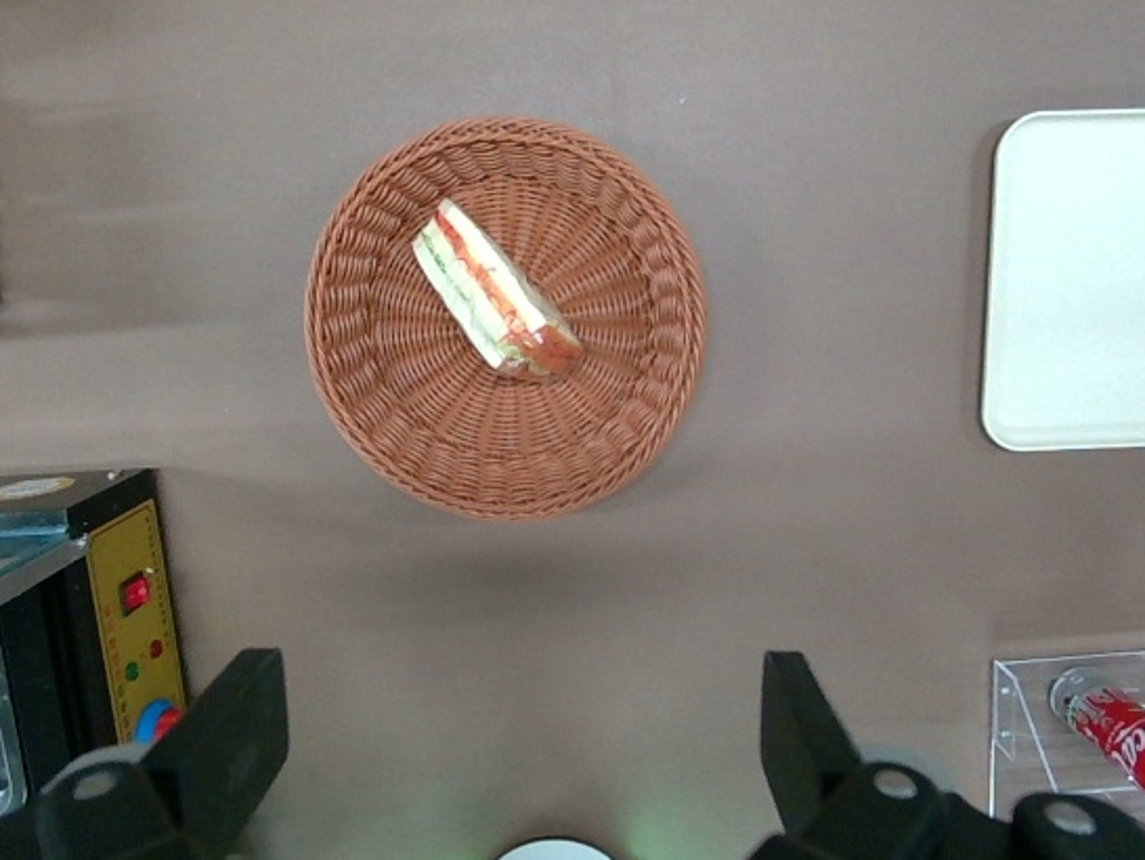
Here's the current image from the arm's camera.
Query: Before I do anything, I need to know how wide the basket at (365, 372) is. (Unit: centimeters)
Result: 29.1 centimeters
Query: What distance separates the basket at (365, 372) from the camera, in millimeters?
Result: 630 millimeters
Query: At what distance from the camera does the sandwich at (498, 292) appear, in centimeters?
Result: 53.8 centimeters
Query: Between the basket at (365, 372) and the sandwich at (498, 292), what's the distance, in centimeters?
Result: 15.4 centimeters
